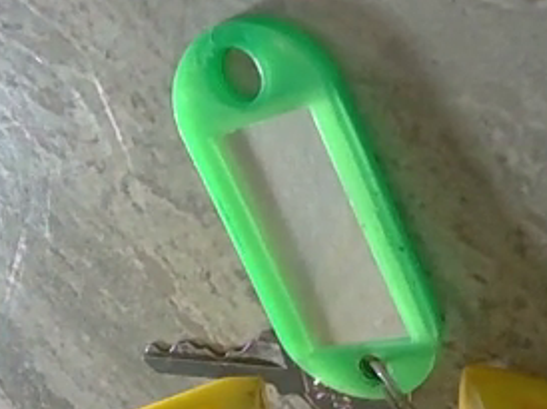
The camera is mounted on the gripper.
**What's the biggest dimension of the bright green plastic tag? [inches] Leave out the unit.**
1.7

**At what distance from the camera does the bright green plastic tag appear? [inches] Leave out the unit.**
3.5

